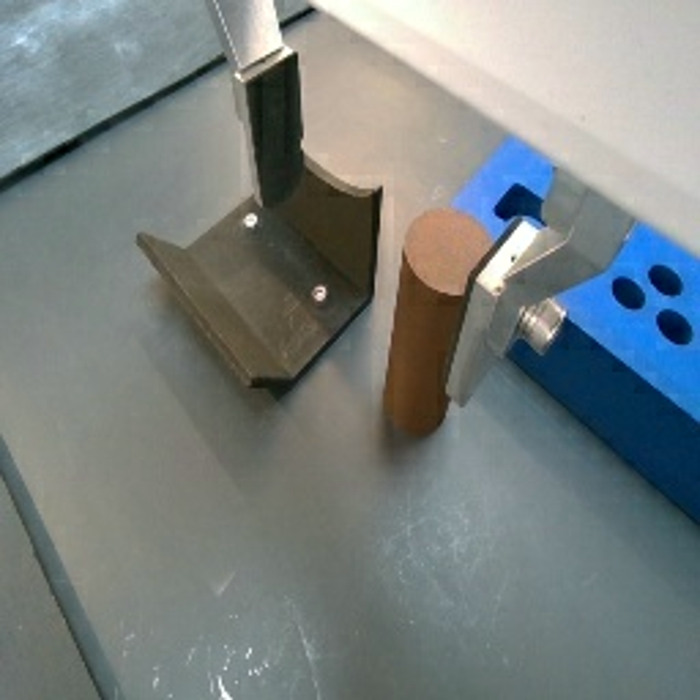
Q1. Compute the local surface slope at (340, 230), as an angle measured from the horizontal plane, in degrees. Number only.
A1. 89

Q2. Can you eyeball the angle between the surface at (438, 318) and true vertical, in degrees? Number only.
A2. 1

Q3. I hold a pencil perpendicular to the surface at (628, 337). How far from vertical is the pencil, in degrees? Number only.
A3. 0

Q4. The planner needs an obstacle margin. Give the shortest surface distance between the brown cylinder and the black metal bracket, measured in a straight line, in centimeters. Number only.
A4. 4.3

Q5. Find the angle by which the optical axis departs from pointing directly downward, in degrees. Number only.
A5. 35

